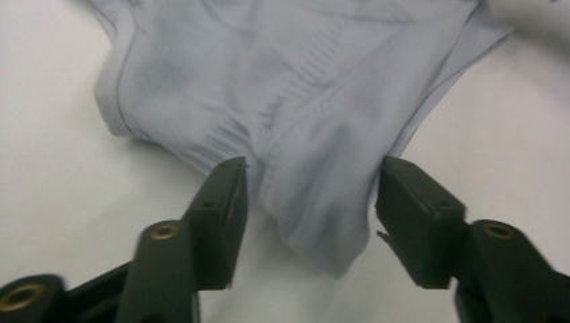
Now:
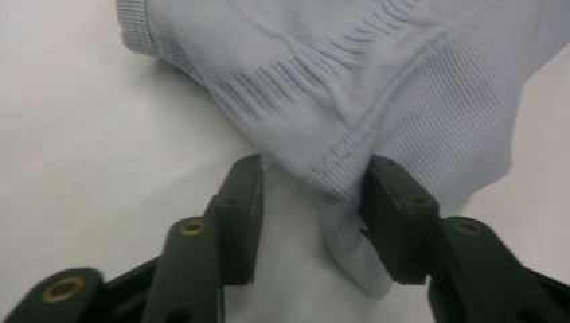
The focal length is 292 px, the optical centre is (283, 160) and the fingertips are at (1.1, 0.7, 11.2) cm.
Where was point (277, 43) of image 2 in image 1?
[218, 113]
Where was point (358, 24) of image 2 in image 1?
[278, 93]
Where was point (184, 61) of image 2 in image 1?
[151, 139]
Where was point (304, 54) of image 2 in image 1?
[238, 118]
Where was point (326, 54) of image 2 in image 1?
[253, 121]
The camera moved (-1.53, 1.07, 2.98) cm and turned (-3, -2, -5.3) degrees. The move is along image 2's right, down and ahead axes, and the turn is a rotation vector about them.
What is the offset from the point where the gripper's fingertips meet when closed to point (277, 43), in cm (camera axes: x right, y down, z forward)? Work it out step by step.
In image 1: (218, 113)
Lens distortion: small
Without the rotation = (218, 113) rotated by (3, 2, 5.3) degrees = (233, 92)
Parallax in y = 92 − 43 = 49 px
Pixels from centre = 92 − 160 = -68 px
Depth = (focal length × move down − pixels from centre × move ahead) / parallax = (292 × 1.07 − (-68) × 2.98) / 49 = (312.44 − (-202.64)) / 49 = 515.08 / 49 = 10.5 cm
Right of the camera = (x − centre x) × depth / focal length = (277 − 283) × 10.5 / 292 = -0.2 cm
Down from the camera = (y − centre y) × depth / focal length = (43 − 160) × 10.5 / 292 = -4.2 cm
Offset = (right, down, depth) − fingertips = (-0.2, -4.2, 10.5) − (1.1, 0.7, 11.2) = (-1.3, -4.9, -0.7) cm
Would closing now pinch that exact spot? no
